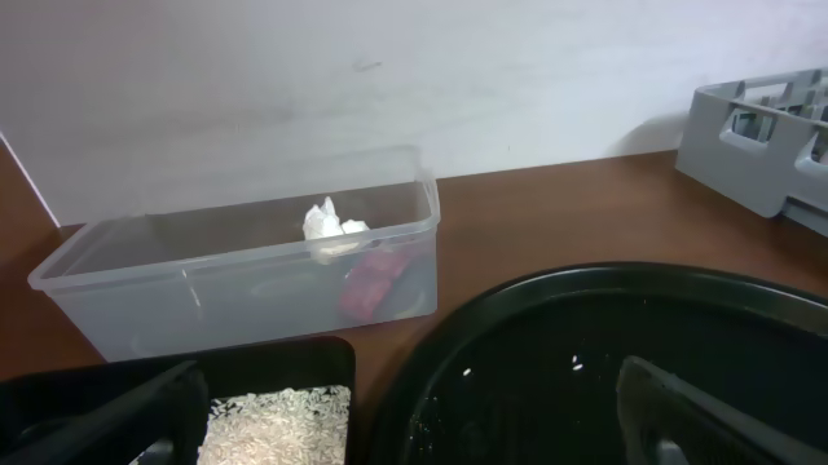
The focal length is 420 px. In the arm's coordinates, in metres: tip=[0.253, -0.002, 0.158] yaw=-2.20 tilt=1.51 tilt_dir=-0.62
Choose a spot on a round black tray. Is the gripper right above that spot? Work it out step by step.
Round black tray: pixel (620, 336)
Where the gripper would land: below the picture
Error right in the picture ≈ 0.137 m
Error up in the picture ≈ 0.173 m
Picture right, in the arm's axes = (cos(yaw), sin(yaw)) = (cos(-2.20), sin(-2.20)) = (-0.589, -0.808)
Picture up, in the arm's axes = (-sin(yaw), cos(yaw)) = (0.808, -0.589)
Move = error right × picture right + error up × picture up = 0.137 × (-0.589, -0.808) + 0.173 × (0.808, -0.589) = (0.059, -0.213) m
New position = tip + move = (0.253, -0.002) + (0.059, -0.213) = (0.312, -0.215) m
Distance to move = √(0.059² + (-0.213)²) = 0.221 m
Lined up (within 0.02 m)? 0.221 ≥ 0.02, so no
